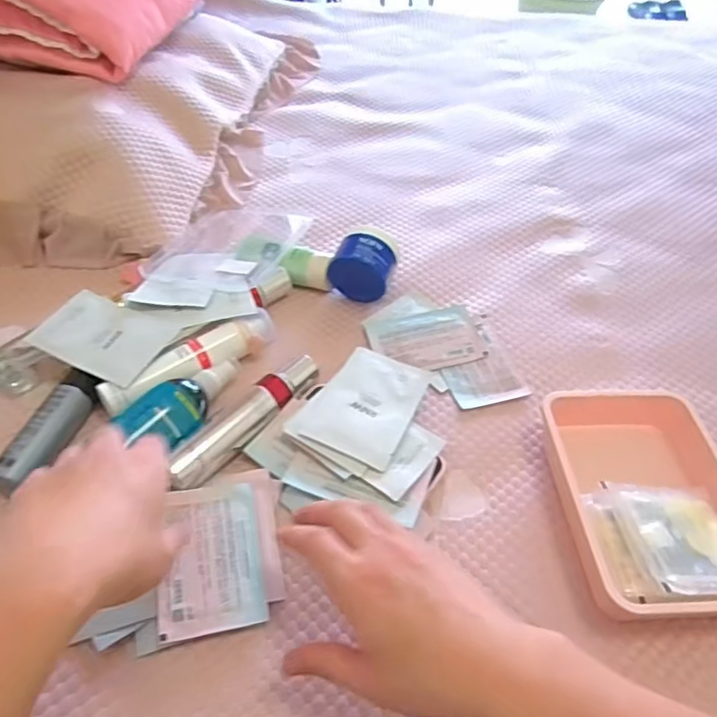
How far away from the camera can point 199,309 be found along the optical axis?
602 mm

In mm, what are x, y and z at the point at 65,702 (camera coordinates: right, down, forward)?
(-196, 231, 394)

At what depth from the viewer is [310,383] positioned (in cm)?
58.1

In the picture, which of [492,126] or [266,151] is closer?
[266,151]

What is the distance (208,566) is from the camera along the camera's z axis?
0.45 m

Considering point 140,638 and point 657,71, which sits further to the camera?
point 657,71

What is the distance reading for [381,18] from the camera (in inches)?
52.13

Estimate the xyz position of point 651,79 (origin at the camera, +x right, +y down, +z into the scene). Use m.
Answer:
(0.568, -0.541, 1.139)

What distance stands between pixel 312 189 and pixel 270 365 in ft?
1.16

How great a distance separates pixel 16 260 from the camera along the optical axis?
0.70 metres

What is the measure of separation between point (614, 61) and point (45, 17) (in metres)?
1.02

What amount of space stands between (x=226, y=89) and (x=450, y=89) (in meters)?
0.41

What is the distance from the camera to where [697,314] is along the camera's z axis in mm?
682

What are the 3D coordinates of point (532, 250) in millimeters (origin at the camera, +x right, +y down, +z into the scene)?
(224, -139, 756)

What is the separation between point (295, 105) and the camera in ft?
3.36

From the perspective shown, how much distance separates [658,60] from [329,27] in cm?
67.5

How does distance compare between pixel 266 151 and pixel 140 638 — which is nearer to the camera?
pixel 140 638

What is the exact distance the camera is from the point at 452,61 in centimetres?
114.3

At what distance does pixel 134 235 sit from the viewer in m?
0.71

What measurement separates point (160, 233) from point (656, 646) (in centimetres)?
65.3

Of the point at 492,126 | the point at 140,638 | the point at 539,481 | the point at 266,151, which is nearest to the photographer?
the point at 140,638

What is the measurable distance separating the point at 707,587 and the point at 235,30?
113.0cm

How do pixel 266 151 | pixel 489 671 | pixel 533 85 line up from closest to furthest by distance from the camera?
1. pixel 489 671
2. pixel 266 151
3. pixel 533 85
